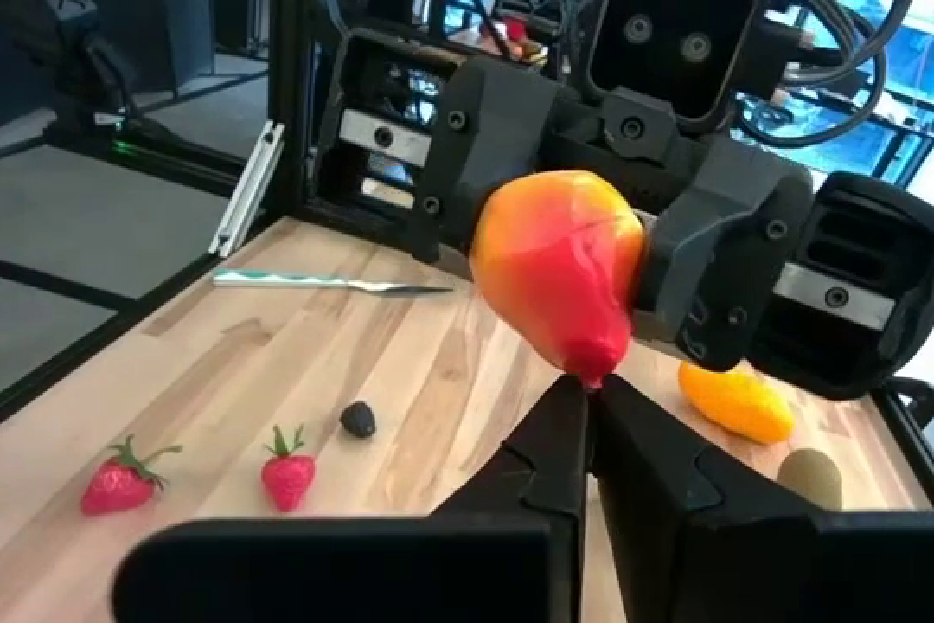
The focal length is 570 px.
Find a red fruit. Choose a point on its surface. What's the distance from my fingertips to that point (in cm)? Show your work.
Where the fingertips would meet: pixel (601, 405), depth ≈ 10.9 cm
Red fruit: pixel (121, 485), depth ≈ 32.2 cm
Ahead = object depth − fingertip depth = 32.2 − 10.9 = 21.3 cm
Right of the fingertips ≈ -25.6 cm
Down from the fingertips ≈ 8.3 cm
Total distance = √(ahead² + right² + down²) = √(21.3² + (-25.6)² + 8.3²) = 34.3 cm
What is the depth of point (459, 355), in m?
0.528
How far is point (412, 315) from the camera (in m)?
0.560
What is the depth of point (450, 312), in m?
0.582
